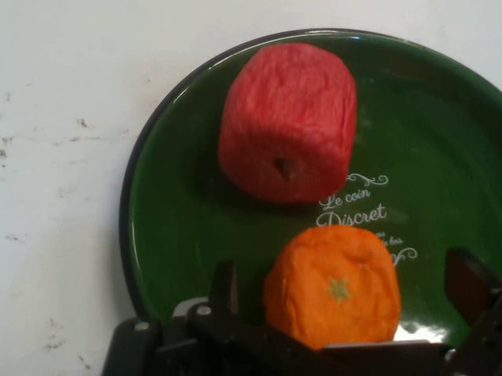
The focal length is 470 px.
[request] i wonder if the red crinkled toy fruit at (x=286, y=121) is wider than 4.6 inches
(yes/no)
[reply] no
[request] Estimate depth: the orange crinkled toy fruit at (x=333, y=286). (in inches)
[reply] 7.4
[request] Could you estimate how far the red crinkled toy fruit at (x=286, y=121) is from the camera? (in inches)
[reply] 8.1
